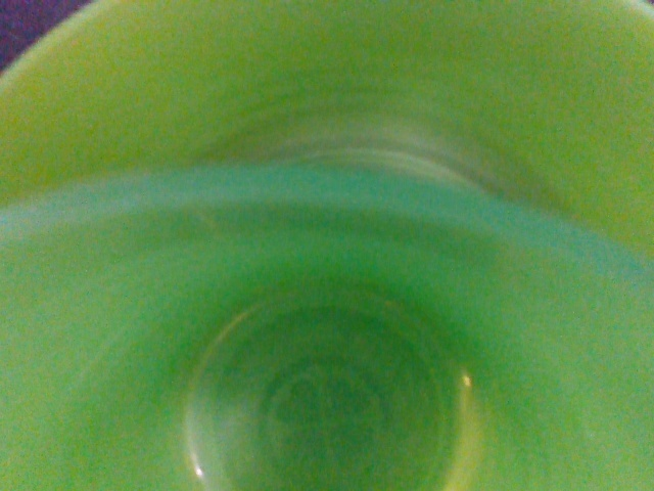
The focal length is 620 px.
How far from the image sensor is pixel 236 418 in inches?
4.76

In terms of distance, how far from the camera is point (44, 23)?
0.382 ft

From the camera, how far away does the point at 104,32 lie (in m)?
0.07

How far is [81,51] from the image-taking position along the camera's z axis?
2.94 inches

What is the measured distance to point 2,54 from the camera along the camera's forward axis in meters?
0.12
